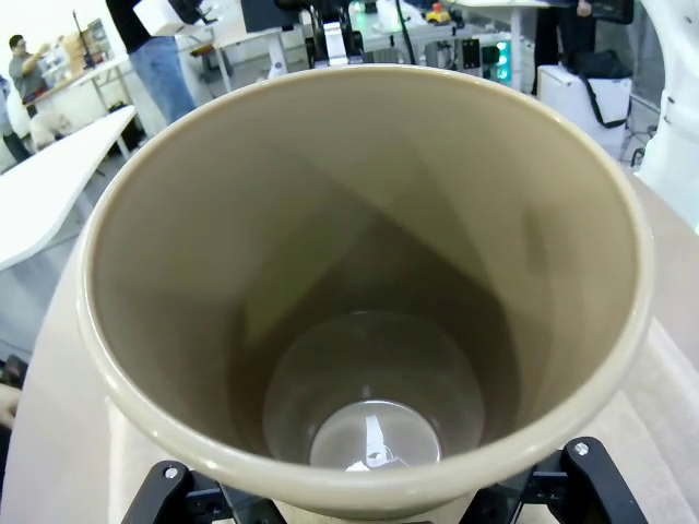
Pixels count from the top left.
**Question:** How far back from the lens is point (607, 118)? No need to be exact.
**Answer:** 160 cm

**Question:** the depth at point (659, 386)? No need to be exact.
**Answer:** 17 cm

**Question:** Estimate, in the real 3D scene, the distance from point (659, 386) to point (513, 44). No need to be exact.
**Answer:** 211 cm

